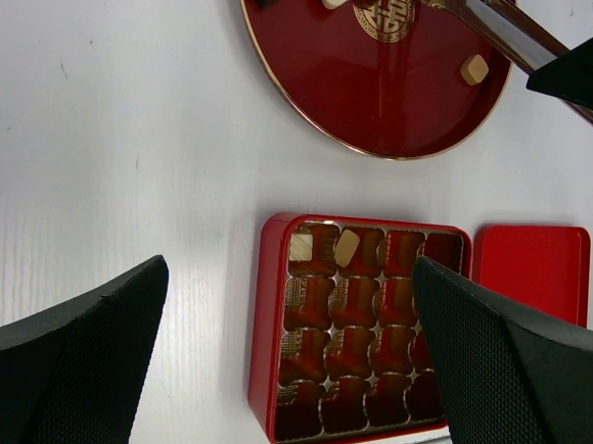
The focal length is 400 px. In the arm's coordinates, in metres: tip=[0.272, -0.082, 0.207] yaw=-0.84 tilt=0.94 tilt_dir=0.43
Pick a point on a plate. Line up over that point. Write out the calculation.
Plate: at (366, 68)
Going straight down, the gripper lands at: (203, 240)
Error right in the image ≈ 0.147 m
Error up in the image ≈ 0.157 m
Image right, in the arm's axes = (cos(yaw), sin(yaw)) = (cos(-0.84), sin(-0.84)) = (0.667, -0.745)
Image up, in the arm's axes = (-sin(yaw), cos(yaw)) = (0.745, 0.667)
Move = error right × image right + error up × image up = 0.147 × (0.667, -0.745) + 0.157 × (0.745, 0.667) = (0.215, -0.005) m
Goal = tip + move = (0.272, -0.082) + (0.215, -0.005) = (0.487, -0.087) m
Distance to move = √(0.215² + (-0.005)²) = 0.215 m
Lined up to begin with (within 0.02 m)? 0.215 ≥ 0.02, so no
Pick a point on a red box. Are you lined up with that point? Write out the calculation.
Red box: at (535, 264)
Going straight down, the gripper lands at: (203, 240)
Error right in the image ≈ 0.386 m
Error up in the image ≈ -0.038 m
Image right, in the arm's axes = (cos(yaw), sin(yaw)) = (cos(-0.84), sin(-0.84)) = (0.667, -0.745)
Image up, in the arm's axes = (-sin(yaw), cos(yaw)) = (0.745, 0.667)
Move = error right × image right + error up × image up = 0.386 × (0.667, -0.745) + (-0.038) × (0.745, 0.667) = (0.229, -0.313) m
Goal = tip + move = (0.272, -0.082) + (0.229, -0.313) = (0.501, -0.395) m
Distance to move = √(0.229² + (-0.313)²) = 0.388 m
Lined up (within 0.02 m)? 0.388 ≥ 0.02, so no
